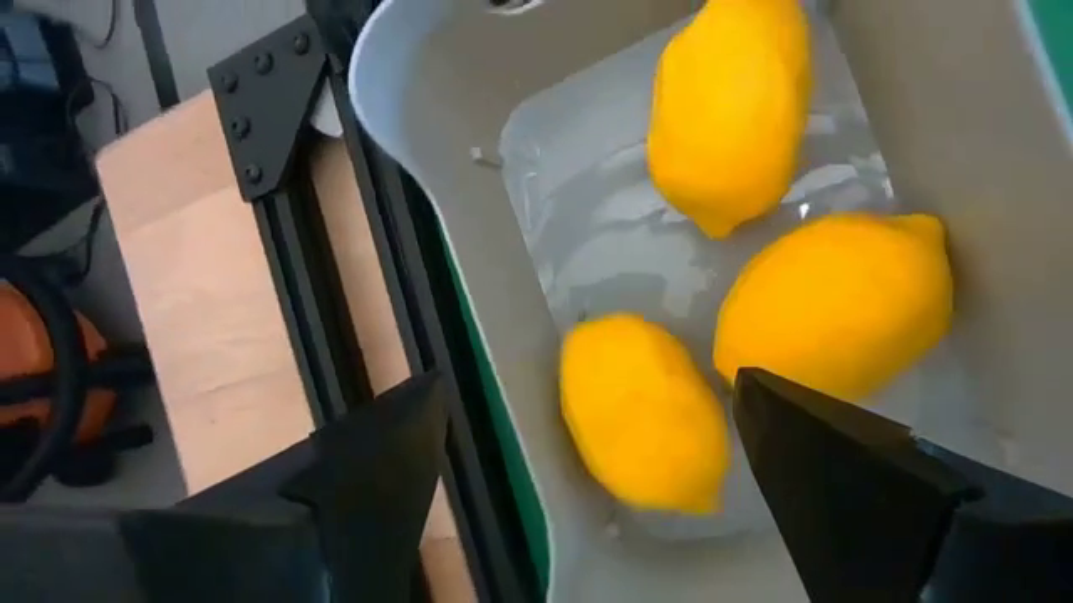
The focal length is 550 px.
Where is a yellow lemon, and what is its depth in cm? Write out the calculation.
Location: (642, 411)
Edge pixels: (601, 318), (686, 512)
Apparent size = sqrt((686 - 601)**2 + (512 - 318)**2) = 212 px
Real size ~ 6.4 cm
Distance = focal length * real size / apparent size = 550 * 6.4 / 212 = 16.6 cm
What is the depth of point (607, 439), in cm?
16.3
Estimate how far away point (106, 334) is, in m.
1.605
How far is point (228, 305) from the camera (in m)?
0.270
